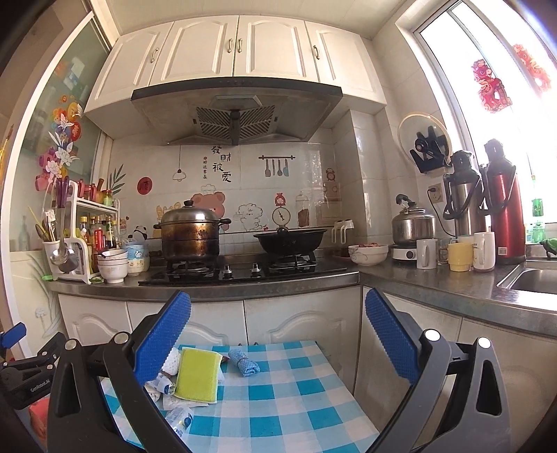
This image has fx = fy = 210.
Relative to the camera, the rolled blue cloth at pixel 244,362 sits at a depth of 18.2 inches.
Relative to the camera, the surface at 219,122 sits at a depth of 37.0 inches.
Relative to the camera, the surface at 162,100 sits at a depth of 26.2 inches.
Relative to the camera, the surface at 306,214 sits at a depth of 49.3 inches.
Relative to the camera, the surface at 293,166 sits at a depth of 49.2 inches.
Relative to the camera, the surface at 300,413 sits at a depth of 12.2 inches.
